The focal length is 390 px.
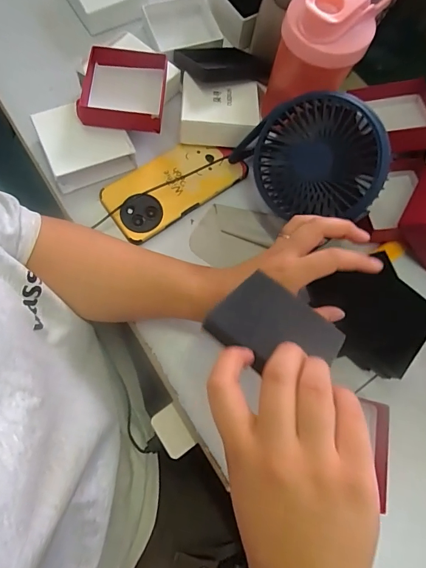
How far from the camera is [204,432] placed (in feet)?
1.298

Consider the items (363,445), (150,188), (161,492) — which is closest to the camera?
(363,445)

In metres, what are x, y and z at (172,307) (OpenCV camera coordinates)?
(-0.038, 0.019, 0.365)

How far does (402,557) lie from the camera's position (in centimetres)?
39.6

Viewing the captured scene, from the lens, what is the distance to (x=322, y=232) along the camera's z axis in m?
0.334

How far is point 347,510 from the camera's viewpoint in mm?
208

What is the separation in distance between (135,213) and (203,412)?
21.8 cm

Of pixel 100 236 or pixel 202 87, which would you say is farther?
pixel 202 87

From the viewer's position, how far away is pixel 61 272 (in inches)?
13.91

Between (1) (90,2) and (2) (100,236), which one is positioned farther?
(1) (90,2)

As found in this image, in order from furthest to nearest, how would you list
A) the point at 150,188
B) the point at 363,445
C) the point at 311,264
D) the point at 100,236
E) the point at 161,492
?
the point at 161,492
the point at 150,188
the point at 100,236
the point at 311,264
the point at 363,445

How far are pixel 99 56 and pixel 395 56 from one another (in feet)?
1.343

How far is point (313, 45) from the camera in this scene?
1.171ft

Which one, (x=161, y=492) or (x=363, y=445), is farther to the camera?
(x=161, y=492)

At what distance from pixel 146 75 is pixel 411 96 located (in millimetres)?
328

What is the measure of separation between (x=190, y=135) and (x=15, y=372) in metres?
0.310

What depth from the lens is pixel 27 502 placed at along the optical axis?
241 mm

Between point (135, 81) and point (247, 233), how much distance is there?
232mm

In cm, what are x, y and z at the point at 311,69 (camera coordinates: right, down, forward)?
(10.0, -21.9, 38.3)

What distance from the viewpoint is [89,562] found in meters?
0.363

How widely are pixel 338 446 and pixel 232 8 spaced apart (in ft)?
1.692

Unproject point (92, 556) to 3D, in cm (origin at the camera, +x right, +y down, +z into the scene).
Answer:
(-10.4, 22.9, 36.4)

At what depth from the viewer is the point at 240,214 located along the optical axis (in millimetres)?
457
